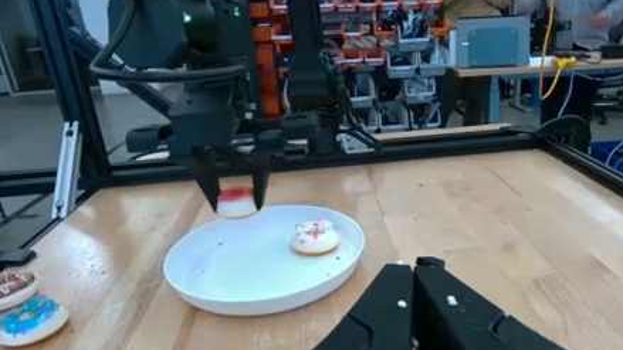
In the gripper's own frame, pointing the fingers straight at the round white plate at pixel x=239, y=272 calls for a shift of 136 mm left and 175 mm down.
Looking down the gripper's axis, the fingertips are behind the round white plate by 300 mm.
